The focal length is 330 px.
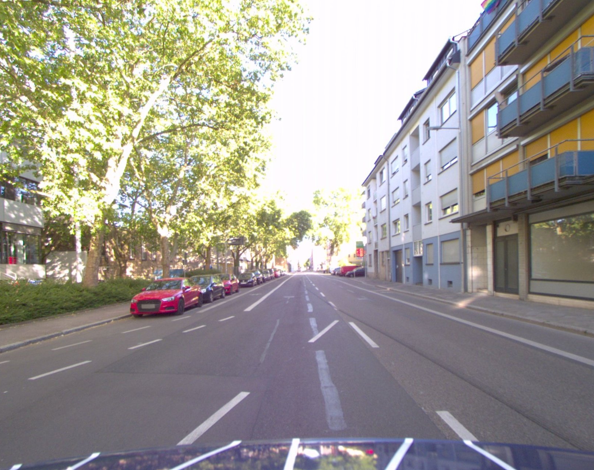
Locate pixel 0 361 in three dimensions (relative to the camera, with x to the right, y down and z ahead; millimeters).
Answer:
(-6416, 2749, 6962)

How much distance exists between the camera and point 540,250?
1281 centimetres

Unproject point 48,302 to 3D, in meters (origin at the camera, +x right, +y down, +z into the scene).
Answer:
(-8.91, 2.45, 11.78)

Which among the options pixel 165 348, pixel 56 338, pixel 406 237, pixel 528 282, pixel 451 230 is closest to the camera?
pixel 165 348

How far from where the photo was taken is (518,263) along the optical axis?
1345cm

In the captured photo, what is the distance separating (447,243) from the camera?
2003 cm

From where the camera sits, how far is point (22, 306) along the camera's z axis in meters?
10.6

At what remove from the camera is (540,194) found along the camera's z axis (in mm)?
10265

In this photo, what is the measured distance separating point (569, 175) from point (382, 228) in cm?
2731

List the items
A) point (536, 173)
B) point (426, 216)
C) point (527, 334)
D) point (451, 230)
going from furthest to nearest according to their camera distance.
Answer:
point (426, 216) → point (451, 230) → point (536, 173) → point (527, 334)

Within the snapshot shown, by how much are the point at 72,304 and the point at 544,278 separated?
18.2 metres

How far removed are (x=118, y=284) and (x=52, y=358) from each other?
12638 mm

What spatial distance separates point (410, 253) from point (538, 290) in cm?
1488

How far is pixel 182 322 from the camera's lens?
1109 centimetres

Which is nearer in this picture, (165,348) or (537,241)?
(165,348)

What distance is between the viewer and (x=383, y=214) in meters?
35.6

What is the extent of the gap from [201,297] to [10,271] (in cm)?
1916

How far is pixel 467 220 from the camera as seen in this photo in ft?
51.4

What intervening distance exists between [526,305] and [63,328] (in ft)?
52.7

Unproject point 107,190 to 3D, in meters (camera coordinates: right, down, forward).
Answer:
(-8.53, -1.91, 15.40)

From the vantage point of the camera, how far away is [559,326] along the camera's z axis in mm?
8556

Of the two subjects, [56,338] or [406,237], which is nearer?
[56,338]
